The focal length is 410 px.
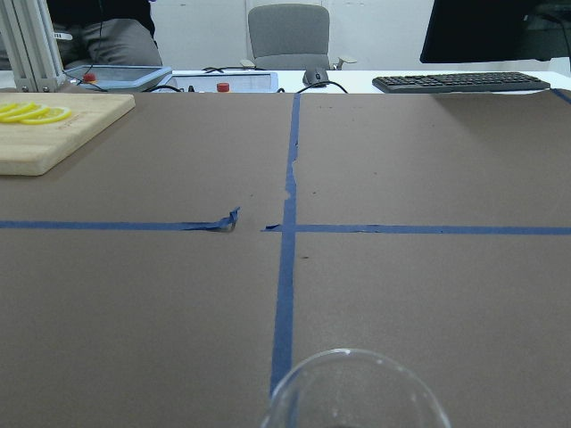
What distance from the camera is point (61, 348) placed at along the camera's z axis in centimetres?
21.5

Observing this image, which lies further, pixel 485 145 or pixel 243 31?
pixel 243 31

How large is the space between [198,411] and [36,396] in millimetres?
77

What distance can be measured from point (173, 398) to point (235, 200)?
191 mm

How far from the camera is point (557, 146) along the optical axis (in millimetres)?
463

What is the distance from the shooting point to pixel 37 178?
0.391 m

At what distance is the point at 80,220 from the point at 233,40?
233.6cm

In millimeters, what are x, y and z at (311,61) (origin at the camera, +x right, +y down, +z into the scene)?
(137, -827, 2249)

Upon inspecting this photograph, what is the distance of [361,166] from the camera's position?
0.417 m

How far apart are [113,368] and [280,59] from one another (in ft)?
7.258

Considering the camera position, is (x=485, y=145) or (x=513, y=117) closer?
(x=485, y=145)

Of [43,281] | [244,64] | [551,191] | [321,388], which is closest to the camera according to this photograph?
[321,388]

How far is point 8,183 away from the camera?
1.252ft

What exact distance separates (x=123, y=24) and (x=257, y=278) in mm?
1528

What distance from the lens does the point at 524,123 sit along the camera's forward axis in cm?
53.4

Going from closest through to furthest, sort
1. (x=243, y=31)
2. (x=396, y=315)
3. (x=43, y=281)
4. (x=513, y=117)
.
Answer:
(x=396, y=315)
(x=43, y=281)
(x=513, y=117)
(x=243, y=31)

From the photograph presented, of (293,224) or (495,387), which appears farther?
(293,224)

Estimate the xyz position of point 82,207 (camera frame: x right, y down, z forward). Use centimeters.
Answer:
(-17.0, -0.4, 34.4)

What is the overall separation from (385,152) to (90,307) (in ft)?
1.079

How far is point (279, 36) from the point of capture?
220.1 cm

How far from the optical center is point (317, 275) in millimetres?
267

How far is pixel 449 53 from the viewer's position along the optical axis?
69.4cm

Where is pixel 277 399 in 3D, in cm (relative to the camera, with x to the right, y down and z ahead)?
(-0.4, 8.6, 19.0)
